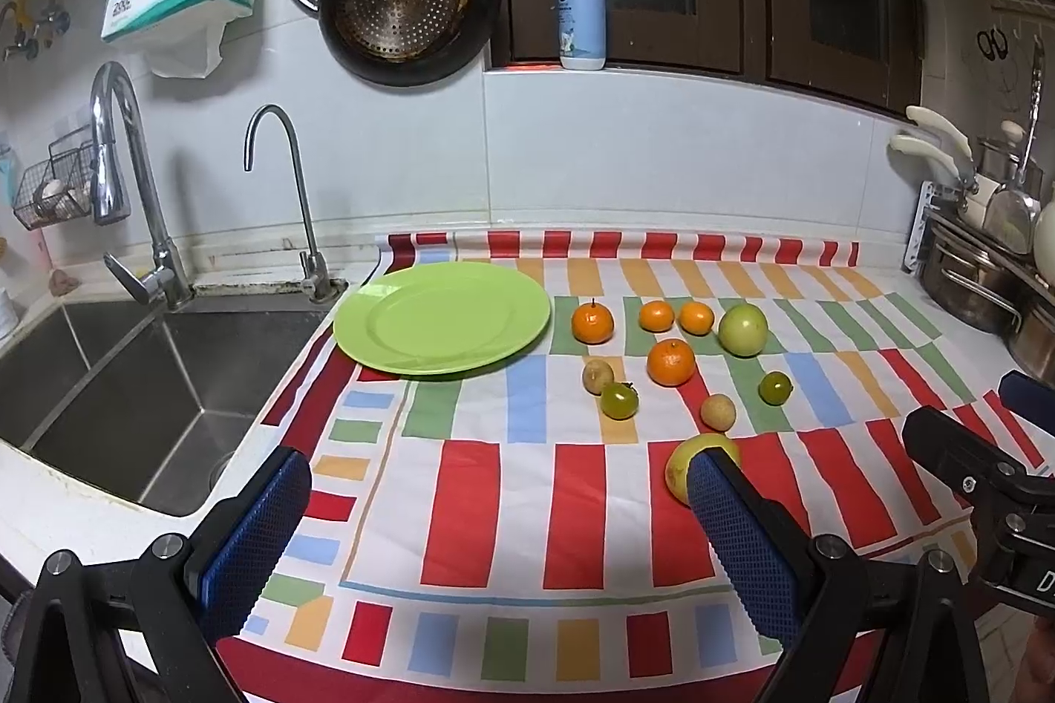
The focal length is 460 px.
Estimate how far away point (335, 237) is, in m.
0.623
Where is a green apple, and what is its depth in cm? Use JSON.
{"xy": [742, 330], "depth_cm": 37.8}
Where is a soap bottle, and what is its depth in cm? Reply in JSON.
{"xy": [583, 10], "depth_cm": 45.9}
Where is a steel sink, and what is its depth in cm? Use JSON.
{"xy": [111, 403], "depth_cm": 46.4}
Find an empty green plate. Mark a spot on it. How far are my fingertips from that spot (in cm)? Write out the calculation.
Where the fingertips would meet: pixel (498, 439), depth ≈ 13.1 cm
Empty green plate: pixel (442, 329), depth ≈ 45.6 cm
Forward = object depth - fingertip depth = 45.6 - 13.1 = 32.5 cm
Right of the fingertips ≈ -5.7 cm
Down from the fingertips ≈ -2.6 cm
Straight-line distance = sqrt(forward^2 + right^2 + down^2) = sqrt(32.5^2 + (-5.7)^2 + (-2.6)^2) = 33.1 cm
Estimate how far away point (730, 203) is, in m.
0.567
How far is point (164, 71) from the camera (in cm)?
45.6
